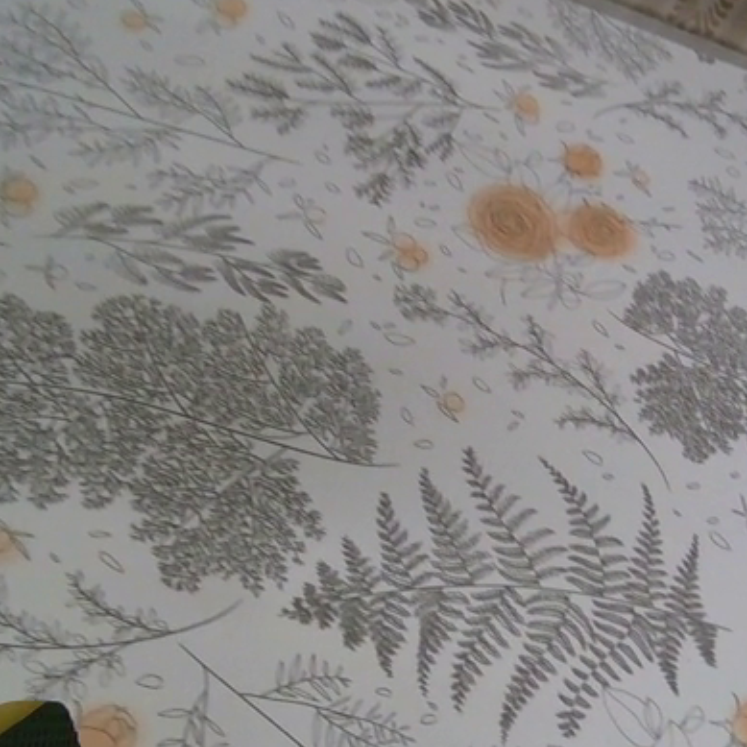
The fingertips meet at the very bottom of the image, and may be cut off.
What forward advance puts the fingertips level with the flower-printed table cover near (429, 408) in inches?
7.6

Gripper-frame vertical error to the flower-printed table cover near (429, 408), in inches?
down 1.4

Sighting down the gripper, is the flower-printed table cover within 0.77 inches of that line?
No.

